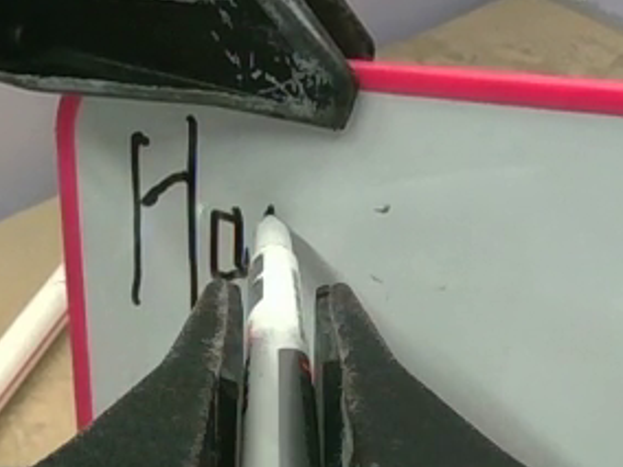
<question>Please report the distance between the lens and the spot at pixel [343, 180]. (in inches)</question>
<answer>The camera is 8.2 inches from the spot at pixel [343, 180].</answer>
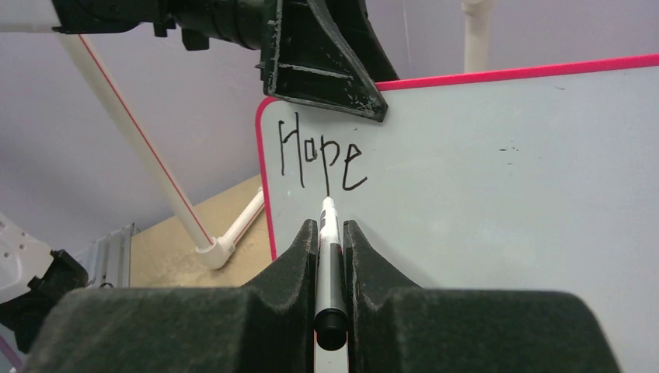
<question>Please report the distance between the lens and the spot at pixel [15, 274]. (in inches)</question>
<answer>The camera is 14.1 inches from the spot at pixel [15, 274].</answer>
